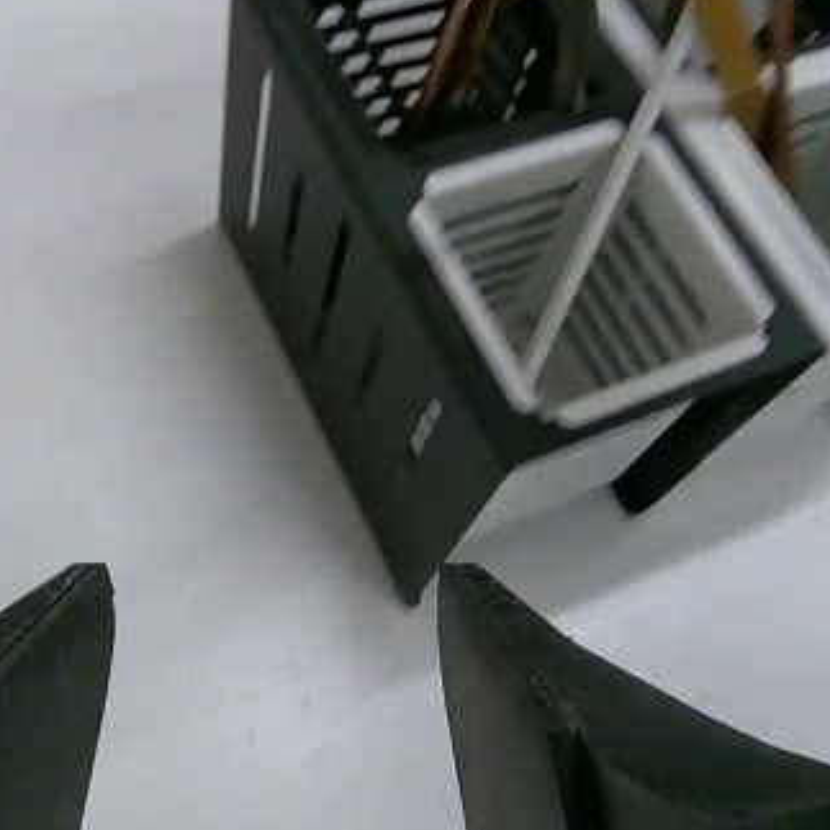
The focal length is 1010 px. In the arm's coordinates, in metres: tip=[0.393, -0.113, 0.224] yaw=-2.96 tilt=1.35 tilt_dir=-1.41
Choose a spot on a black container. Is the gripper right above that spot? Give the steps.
Black container: at (319, 165)
Where the gripper would land: (228, 804)
Offset right in the image ≈ 0.018 m
Offset up in the image ≈ 0.169 m
Image right, in the arm's axes = (cos(yaw), sin(yaw)) = (cos(-2.96), sin(-2.96)) = (-0.984, -0.181)
Image up, in the arm's axes = (-sin(yaw), cos(yaw)) = (0.181, -0.984)
Move = offset right × image right + offset up × image up = 0.018 × (-0.984, -0.181) + 0.169 × (0.181, -0.984) = (0.013, -0.170) m
Target = tip + move = (0.393, -0.113) + (0.013, -0.170) = (0.406, -0.283) m
Length of the move = √(0.013² + (-0.170)²) = 0.170 m
Lined up (within 0.02 m)? 0.170 ≥ 0.02, so no
